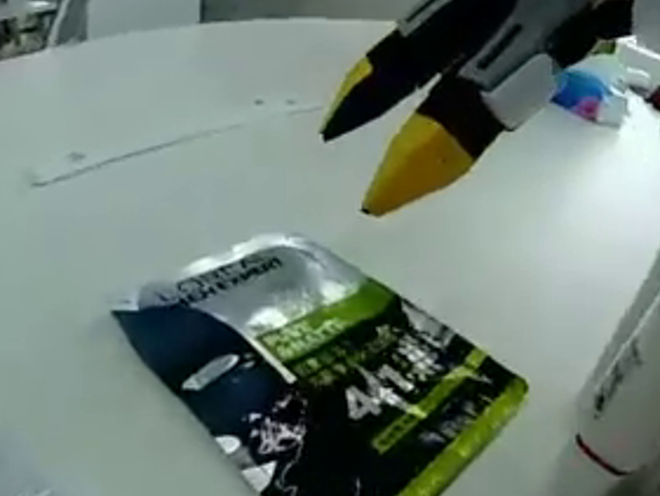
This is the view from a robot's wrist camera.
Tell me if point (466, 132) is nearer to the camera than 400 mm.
yes
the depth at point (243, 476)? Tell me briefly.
155 mm from the camera.
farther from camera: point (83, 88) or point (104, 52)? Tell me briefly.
Point (104, 52), I'd say.
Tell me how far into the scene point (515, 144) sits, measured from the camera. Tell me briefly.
502 mm, roughly.
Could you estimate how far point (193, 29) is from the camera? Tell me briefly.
Close to 881 mm.
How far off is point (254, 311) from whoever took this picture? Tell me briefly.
Its depth is about 224 mm.
